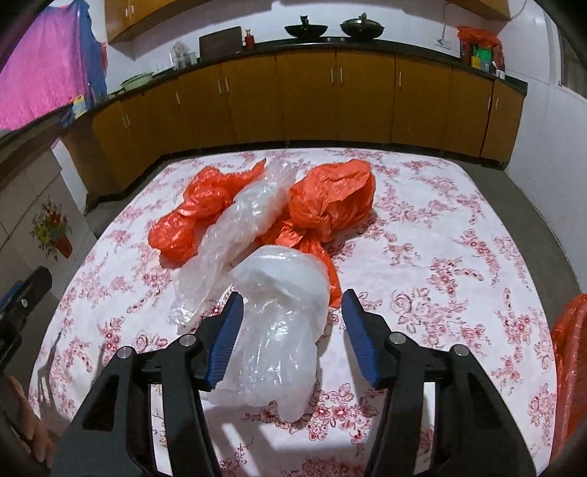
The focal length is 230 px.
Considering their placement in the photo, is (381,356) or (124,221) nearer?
(381,356)

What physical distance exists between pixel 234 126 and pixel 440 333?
66.26 inches

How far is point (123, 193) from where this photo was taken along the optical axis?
1350mm

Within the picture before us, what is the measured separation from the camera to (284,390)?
8.2 centimetres

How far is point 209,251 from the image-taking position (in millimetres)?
170

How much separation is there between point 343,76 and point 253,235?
1.419 meters

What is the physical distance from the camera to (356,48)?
0.960 meters

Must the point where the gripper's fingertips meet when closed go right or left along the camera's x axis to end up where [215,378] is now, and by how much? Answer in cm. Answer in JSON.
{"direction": "left", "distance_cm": 2.8}

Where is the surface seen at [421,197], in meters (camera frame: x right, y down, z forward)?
(0.151, -0.049, 0.234)

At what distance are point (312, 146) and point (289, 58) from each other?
26.37 inches

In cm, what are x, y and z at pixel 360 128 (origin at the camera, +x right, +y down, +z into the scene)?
(45.2, -74.0, 135.4)

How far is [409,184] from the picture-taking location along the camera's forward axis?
0.255m

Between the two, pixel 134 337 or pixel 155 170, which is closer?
pixel 134 337

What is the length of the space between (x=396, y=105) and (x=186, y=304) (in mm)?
1565

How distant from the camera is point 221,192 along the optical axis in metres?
0.214

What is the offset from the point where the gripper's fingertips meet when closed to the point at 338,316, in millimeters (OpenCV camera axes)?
(31, 17, 20)

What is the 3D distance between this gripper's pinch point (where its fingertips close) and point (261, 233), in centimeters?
6.1

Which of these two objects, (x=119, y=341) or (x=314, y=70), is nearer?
(x=119, y=341)

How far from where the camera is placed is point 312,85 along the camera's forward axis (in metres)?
1.190

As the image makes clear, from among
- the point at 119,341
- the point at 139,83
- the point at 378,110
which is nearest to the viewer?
the point at 119,341

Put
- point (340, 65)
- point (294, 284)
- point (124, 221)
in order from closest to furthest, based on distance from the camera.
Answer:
point (294, 284)
point (124, 221)
point (340, 65)

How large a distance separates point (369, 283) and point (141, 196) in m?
0.356

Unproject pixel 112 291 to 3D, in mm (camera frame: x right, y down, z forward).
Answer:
(-188, 55, 176)

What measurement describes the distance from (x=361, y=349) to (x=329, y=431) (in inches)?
2.63

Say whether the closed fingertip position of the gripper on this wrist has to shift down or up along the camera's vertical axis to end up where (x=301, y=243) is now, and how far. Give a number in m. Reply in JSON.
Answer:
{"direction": "up", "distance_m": 0.033}

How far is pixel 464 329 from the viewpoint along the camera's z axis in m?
0.122

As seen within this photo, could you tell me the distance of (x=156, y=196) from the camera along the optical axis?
0.984 ft
